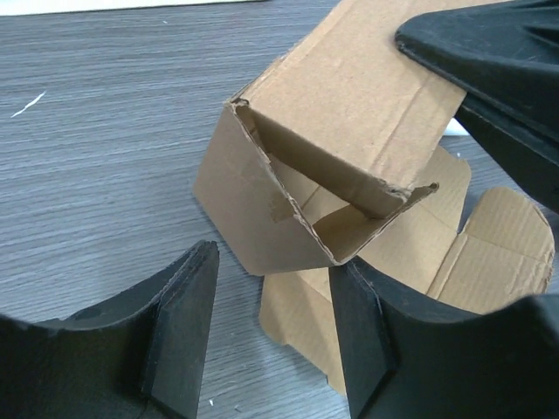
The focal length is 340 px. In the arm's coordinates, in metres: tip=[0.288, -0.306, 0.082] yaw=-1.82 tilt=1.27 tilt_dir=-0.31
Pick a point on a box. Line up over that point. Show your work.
Box: pixel (478, 270)
Going straight down, the gripper lands at: (272, 253)
Gap right in the image ≈ 0.151 m
Gap up in the image ≈ 0.011 m (measured in the arm's xy plane; from this camera angle, the point appears below the landing spot)
Image right, in the arm's axes = (cos(yaw), sin(yaw)) = (cos(-1.82), sin(-1.82)) = (-0.247, -0.969)
Image up, in the arm's axes = (-sin(yaw), cos(yaw)) = (0.969, -0.247)
Move = gap right × image right + gap up × image up = 0.151 × (-0.247, -0.969) + 0.011 × (0.969, -0.247) = (-0.027, -0.149) m
New position = tip + move = (0.288, -0.306) + (-0.027, -0.149) = (0.261, -0.455) m
Distance to move = √((-0.027)² + (-0.149)²) = 0.151 m
Lined up before moving (within 0.02 m)? 0.151 ≥ 0.02, so no
